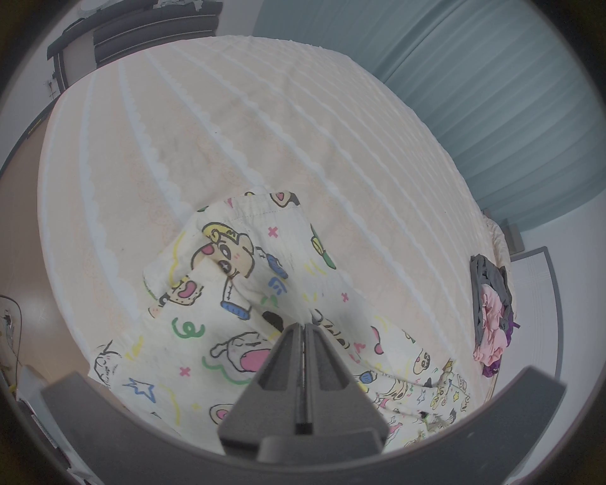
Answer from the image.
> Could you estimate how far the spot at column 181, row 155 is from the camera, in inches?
About 5.2 inches from the camera.
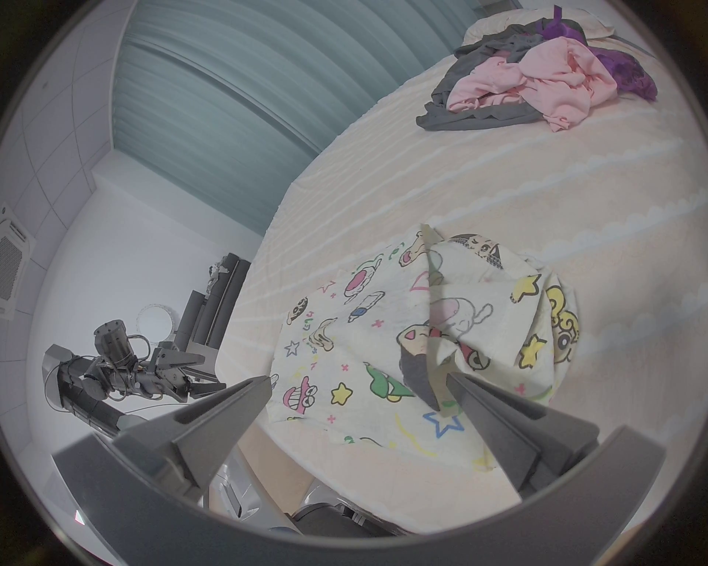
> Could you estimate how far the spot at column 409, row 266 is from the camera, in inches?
About 6.2 inches from the camera.
